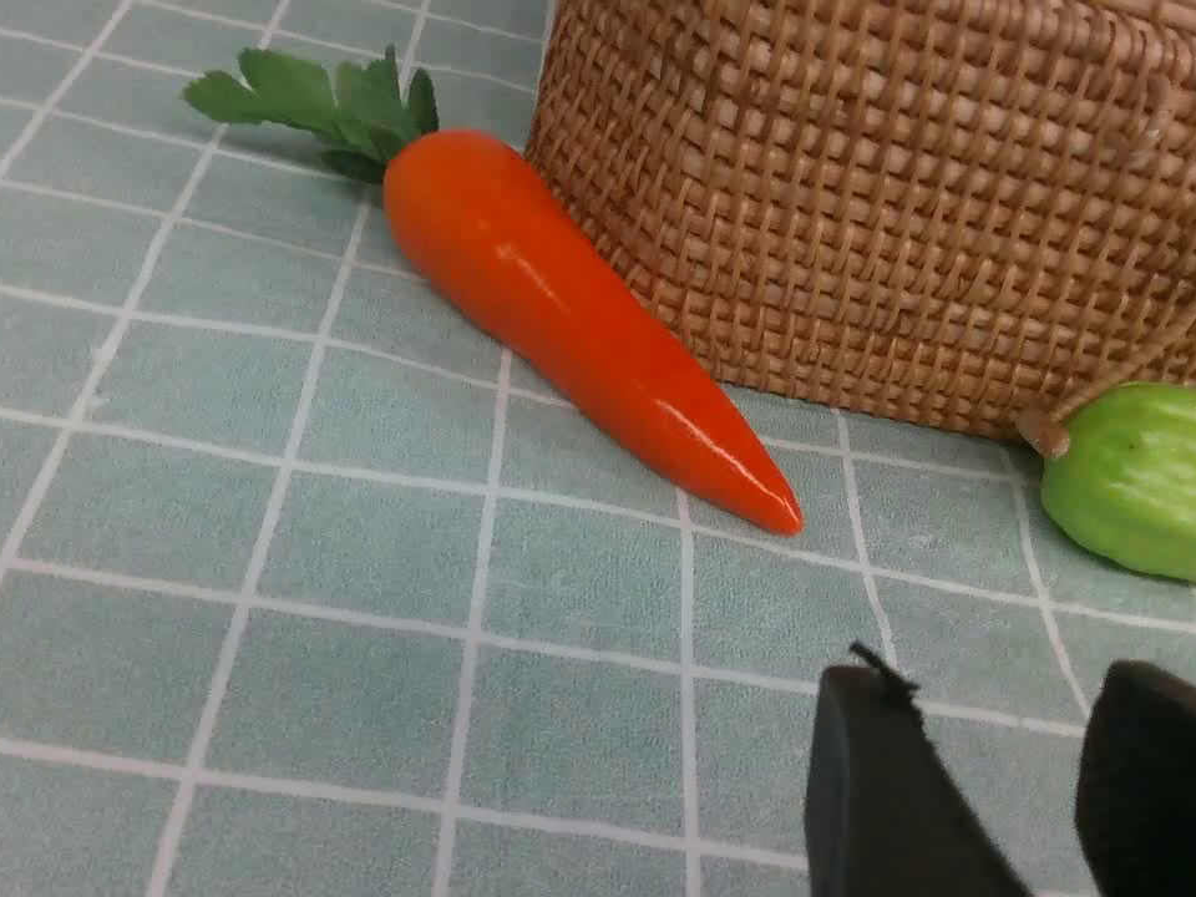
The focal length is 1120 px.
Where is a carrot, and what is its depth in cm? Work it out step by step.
Pixel: (492, 241)
Endpoints: (478, 327), (567, 214)
Span in the image = √((567 - 478)² + (327 - 214)²) = 144 px
Physical span ≈ 4.0 cm
Depth = focal length · physical span / span in the image = 1120 · 4.0 / 144 = 31.1 cm
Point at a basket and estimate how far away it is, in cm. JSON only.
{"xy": [957, 209], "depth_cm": 27.2}
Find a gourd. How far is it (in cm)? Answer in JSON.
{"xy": [1195, 484], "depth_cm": 27.5}
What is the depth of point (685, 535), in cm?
28.0
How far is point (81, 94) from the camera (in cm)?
35.2
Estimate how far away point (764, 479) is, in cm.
28.2
